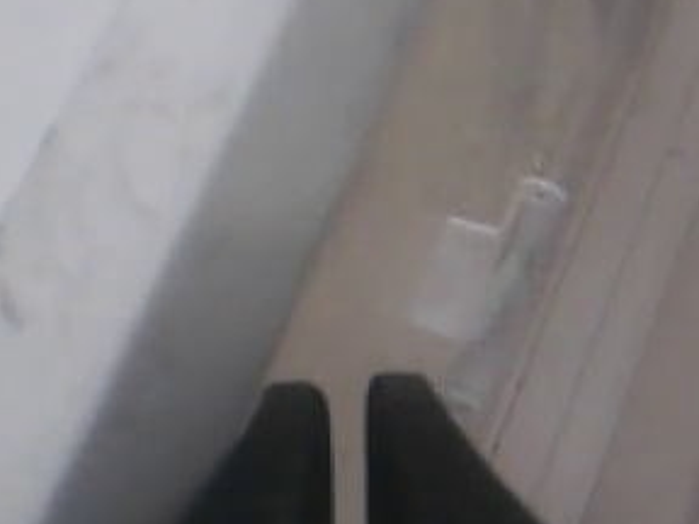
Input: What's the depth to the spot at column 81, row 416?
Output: 9.7 centimetres
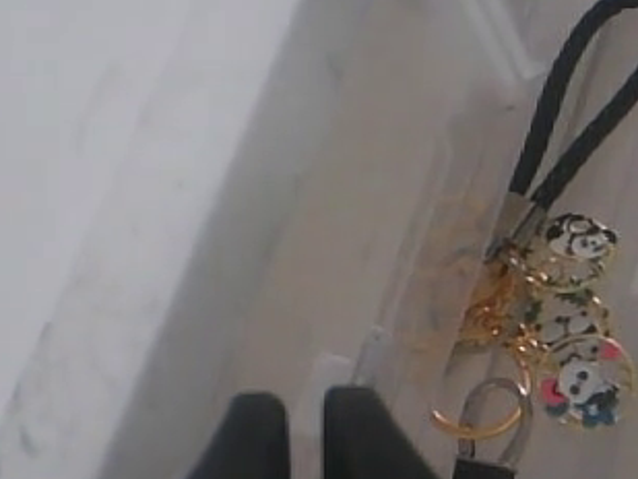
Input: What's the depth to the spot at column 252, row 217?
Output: 14.4 centimetres
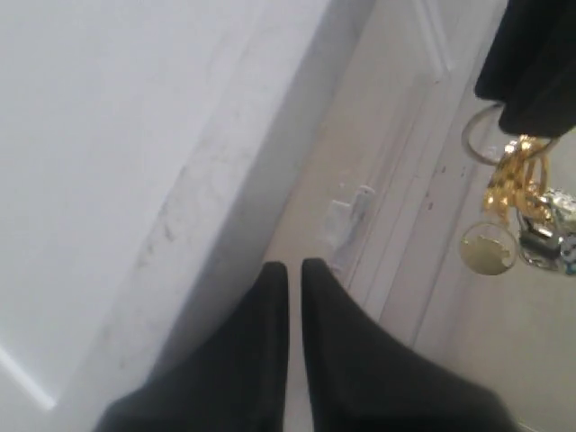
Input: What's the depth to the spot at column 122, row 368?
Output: 9.5 centimetres
